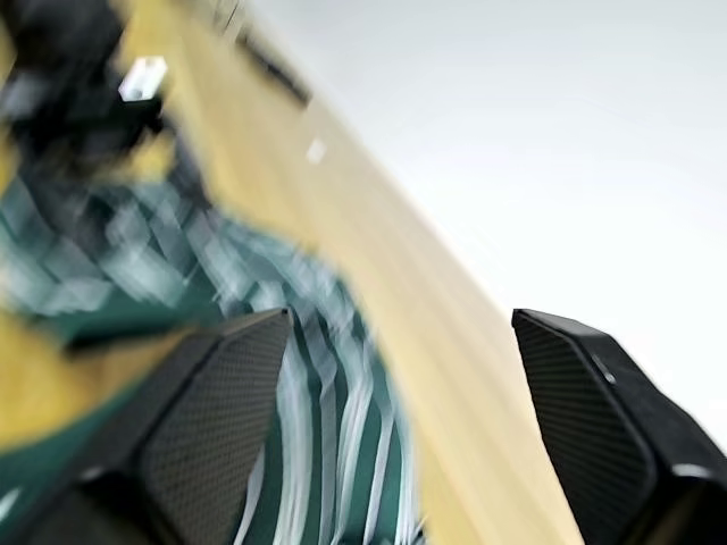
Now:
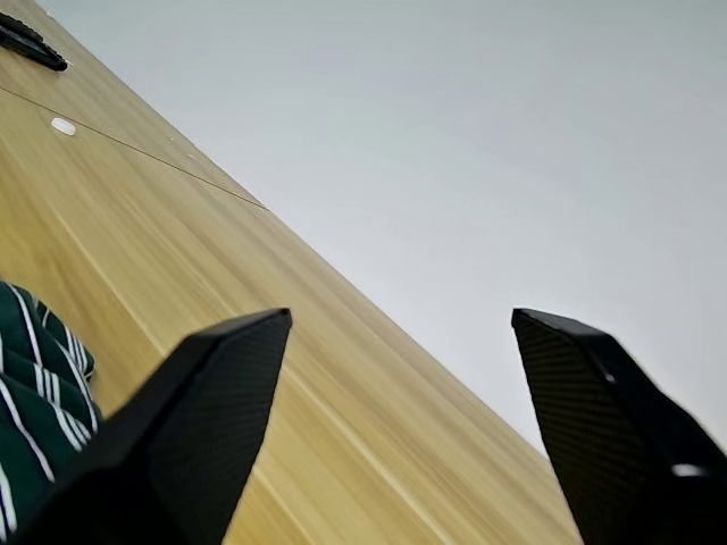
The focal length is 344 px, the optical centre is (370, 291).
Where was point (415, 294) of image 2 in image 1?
hidden
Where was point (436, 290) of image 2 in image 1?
[669, 370]
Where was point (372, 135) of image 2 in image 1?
[597, 177]
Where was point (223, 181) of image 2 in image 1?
[418, 215]
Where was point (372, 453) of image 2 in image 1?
out of view
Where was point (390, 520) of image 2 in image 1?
out of view
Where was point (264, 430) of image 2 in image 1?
on the gripper
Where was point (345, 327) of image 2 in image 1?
hidden
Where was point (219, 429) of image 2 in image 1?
on the gripper
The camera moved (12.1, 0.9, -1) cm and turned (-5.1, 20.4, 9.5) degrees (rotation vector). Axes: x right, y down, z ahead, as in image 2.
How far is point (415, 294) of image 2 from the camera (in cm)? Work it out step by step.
In image 1: hidden, so can't triangulate
Depth ~ 66.6 cm
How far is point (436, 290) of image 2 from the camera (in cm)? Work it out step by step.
In image 1: (669, 370)
Lens distortion: small
Without the rotation = (669, 370) rotated by (5.1, -20.4, -9.5) degrees = (502, 295)
Parallax in x = 502 - 436 = 66 px
Pixels from centre = 502 - 370 = 132 px
Depth = (focal length * move right - pixels from centre * move ahead) / parallax = (344 * 12.1 - 132 * (-1)) / 66 = (4162.4 - (-132)) / 66 = 4294.4 / 66 = 65.1 cm
